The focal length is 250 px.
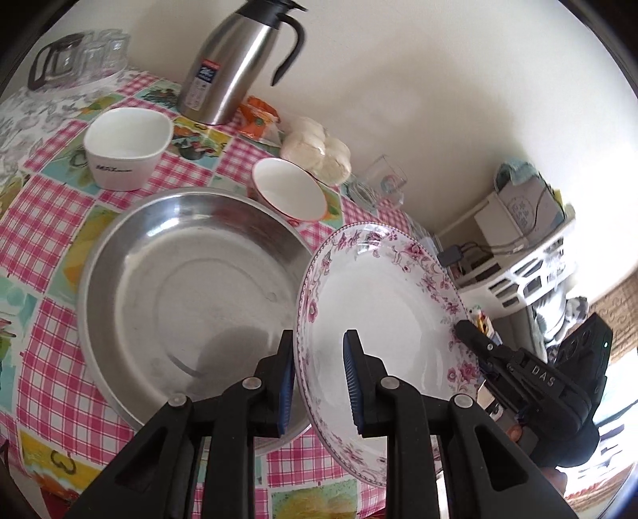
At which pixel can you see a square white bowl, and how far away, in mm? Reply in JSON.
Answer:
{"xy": [126, 146], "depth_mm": 218}

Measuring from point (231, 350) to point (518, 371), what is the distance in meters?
0.23

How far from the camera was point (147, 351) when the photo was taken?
14.7 cm

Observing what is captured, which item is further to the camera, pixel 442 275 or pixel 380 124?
pixel 380 124

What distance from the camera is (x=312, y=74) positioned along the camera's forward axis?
409 millimetres

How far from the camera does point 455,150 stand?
1.806 ft

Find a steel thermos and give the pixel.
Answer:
[235,60]

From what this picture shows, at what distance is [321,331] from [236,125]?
450 millimetres

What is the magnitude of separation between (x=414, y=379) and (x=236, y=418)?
15.0 centimetres

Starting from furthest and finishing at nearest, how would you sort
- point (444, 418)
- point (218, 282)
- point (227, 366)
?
point (218, 282), point (227, 366), point (444, 418)

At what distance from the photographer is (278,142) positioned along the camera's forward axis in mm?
415

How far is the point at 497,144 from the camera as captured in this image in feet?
1.66

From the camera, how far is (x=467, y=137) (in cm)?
51.0

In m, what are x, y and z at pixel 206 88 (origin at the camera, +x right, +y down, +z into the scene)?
(-0.185, -0.309, 0.288)

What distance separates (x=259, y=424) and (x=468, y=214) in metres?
0.86

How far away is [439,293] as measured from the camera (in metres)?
0.20

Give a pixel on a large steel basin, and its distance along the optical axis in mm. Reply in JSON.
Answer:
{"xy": [191, 288], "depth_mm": 196}

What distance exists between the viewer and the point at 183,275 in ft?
0.64

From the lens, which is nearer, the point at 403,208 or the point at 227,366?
the point at 227,366

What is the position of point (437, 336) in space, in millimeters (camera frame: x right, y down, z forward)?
(106, 55, 195)
